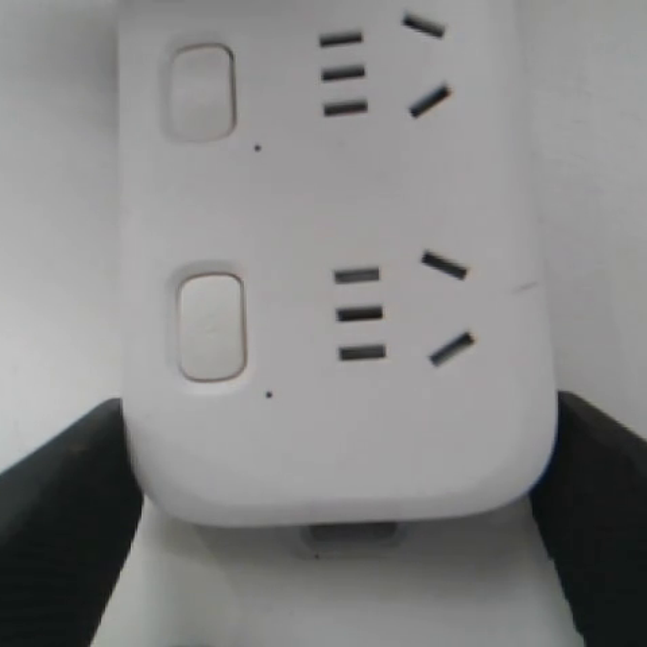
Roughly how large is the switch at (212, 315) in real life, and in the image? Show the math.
True size ≈ 1.7 cm
Edges: (212, 275), (212, 380)
Size in the image = 380 - 275 = 105 px
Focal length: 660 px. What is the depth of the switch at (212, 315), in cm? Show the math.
Depth = focal length * true size / size in the image = 660 * 1.7 / 105 = 10.7 cm
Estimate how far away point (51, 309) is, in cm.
14.5
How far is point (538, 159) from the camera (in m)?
0.139
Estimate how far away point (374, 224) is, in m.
0.105
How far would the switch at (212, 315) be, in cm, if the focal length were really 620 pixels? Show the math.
Depth = focal length * true size / size in the image = 620 * 1.7 / 105 = 10.0 cm
